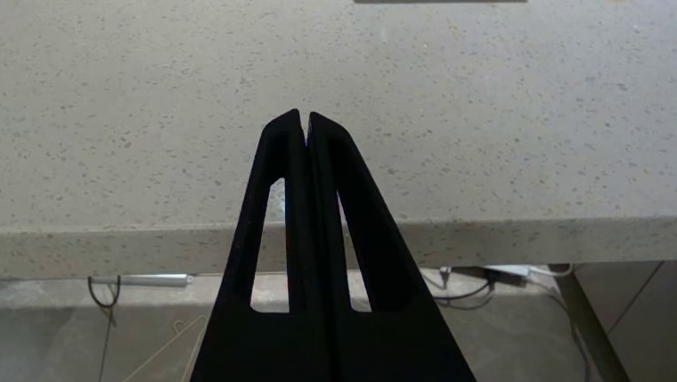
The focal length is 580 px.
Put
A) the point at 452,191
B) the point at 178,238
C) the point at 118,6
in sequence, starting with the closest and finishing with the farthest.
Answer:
the point at 178,238 < the point at 452,191 < the point at 118,6

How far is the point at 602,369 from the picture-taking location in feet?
4.19

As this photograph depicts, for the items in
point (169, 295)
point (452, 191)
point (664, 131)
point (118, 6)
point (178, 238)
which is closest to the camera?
point (178, 238)

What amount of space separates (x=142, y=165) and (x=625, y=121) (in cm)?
31.4

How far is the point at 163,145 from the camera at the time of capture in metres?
0.35

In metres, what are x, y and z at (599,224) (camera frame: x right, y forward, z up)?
(0.146, 0.354, -0.018)

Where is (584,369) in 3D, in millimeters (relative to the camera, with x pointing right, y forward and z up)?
(492, 1274, -360)

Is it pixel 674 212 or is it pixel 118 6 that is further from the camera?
pixel 118 6

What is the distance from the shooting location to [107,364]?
3.792ft

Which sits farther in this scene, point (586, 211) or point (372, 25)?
point (372, 25)

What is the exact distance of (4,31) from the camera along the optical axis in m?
0.42

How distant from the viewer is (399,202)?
339mm

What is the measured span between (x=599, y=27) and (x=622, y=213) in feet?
0.67

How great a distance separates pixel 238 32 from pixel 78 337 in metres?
0.98

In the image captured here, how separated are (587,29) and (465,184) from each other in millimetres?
221

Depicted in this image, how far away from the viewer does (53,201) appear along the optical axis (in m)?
0.31

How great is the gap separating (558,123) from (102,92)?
30.7 cm

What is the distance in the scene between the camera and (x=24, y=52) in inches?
16.01

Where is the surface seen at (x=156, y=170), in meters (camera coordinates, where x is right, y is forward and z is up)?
(-0.110, 0.336, 0.012)

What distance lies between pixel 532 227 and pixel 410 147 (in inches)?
3.29

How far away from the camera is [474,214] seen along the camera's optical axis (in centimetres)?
34.0

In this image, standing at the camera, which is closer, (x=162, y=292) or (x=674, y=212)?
(x=674, y=212)

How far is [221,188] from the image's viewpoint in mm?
331
